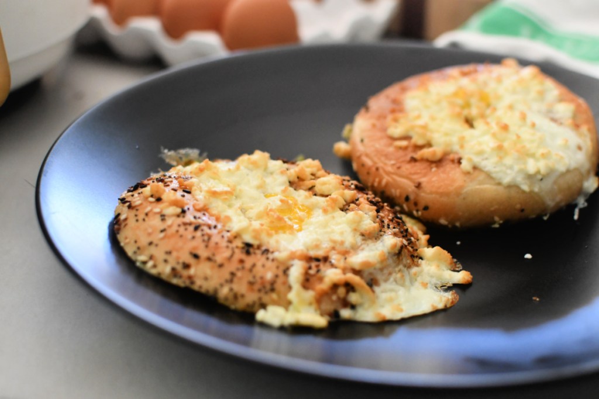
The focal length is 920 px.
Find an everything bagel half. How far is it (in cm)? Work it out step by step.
Location: (284, 242)
Opposite edges: (117, 206), (467, 283)
Span in pixels = sqrt((467 - 117)^2 + (283 - 206)^2) = 358 px
Physical span: about 11.4 cm
Depth = focal length * physical span / span in pixels = 920 * 11.4 / 358 = 29.3 cm
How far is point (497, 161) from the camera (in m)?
0.338
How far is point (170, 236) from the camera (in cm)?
29.0
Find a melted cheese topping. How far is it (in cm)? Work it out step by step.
Location: (320, 235)
Opposite edges: (174, 168), (444, 306)
Span in pixels = sqrt((444 - 174)^2 + (306 - 168)^2) = 303 px
Physical span: about 9.9 cm
Depth = focal length * physical span / span in pixels = 920 * 9.9 / 303 = 30.1 cm
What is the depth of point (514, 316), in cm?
29.2
